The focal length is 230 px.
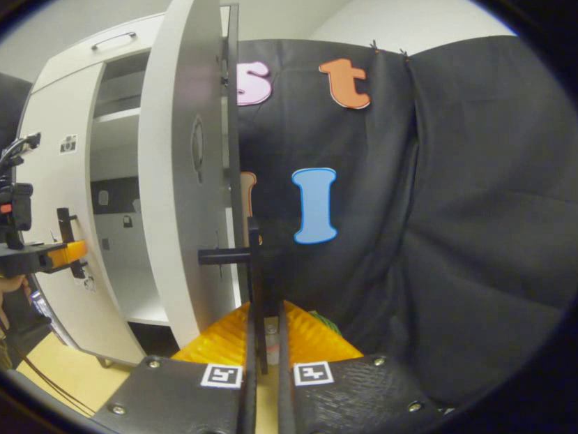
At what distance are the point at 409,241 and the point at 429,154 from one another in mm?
406

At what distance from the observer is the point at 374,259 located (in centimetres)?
87.2

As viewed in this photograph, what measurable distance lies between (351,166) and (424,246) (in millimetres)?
464

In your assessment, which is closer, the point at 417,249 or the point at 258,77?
the point at 258,77

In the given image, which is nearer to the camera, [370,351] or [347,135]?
[347,135]

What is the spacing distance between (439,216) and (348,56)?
2.588ft

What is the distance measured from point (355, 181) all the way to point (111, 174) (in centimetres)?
81.7

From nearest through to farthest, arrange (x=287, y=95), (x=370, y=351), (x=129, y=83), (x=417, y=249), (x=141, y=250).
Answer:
(x=129, y=83)
(x=141, y=250)
(x=287, y=95)
(x=417, y=249)
(x=370, y=351)

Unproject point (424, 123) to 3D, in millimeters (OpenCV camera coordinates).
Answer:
(565, -421, 721)

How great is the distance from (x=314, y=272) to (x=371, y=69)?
964 millimetres

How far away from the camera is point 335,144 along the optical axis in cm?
73.8

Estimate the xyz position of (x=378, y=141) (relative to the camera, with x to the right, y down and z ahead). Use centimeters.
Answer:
(34.0, -31.2, 75.2)

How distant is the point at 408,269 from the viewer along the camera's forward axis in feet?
2.774

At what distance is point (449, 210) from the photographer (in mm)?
667

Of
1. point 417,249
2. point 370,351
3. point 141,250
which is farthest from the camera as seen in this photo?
point 370,351

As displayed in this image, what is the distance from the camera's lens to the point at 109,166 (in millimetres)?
494

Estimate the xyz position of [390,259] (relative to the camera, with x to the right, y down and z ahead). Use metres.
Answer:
(0.442, 0.206, 0.885)

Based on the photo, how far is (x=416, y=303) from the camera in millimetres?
795

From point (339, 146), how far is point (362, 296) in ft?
2.379

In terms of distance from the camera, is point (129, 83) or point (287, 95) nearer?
point (129, 83)

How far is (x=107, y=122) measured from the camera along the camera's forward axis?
276mm

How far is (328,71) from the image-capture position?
0.670 m

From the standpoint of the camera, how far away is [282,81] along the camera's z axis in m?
0.655
